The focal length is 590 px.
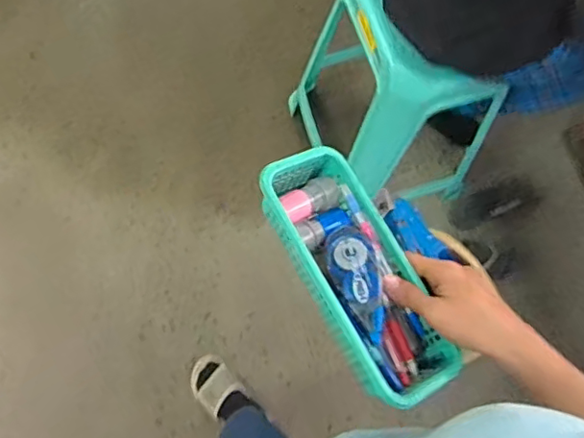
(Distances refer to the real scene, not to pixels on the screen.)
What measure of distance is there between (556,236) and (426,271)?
1.478 m

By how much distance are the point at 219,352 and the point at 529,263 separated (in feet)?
3.259

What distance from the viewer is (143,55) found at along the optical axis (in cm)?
182.2

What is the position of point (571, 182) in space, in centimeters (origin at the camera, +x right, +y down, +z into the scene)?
(85.8, -11.0, 179.2)

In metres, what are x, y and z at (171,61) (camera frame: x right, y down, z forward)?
(-0.373, -0.486, 1.815)

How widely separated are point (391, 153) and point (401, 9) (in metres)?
0.326

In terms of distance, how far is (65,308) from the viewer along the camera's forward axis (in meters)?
1.585

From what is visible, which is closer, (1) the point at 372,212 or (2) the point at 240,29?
(1) the point at 372,212

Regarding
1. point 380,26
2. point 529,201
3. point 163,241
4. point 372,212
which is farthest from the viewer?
point 529,201

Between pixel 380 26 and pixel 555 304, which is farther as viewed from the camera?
pixel 555 304

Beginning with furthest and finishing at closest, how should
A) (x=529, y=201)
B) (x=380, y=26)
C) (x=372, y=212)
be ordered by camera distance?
(x=529, y=201) > (x=380, y=26) > (x=372, y=212)

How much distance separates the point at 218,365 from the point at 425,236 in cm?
104.9

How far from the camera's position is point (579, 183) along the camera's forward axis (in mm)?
1794

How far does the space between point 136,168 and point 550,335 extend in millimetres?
1350

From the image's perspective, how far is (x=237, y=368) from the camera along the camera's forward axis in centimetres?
153.8

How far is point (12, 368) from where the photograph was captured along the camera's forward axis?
155.4 centimetres

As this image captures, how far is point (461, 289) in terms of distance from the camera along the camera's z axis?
47.9cm

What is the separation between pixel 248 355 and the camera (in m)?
1.561

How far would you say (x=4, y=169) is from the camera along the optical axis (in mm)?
1688

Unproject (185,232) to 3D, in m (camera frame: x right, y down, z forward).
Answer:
(-0.292, 0.038, 1.614)

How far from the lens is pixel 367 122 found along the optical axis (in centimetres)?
121.8

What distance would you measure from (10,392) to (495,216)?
146.8 cm
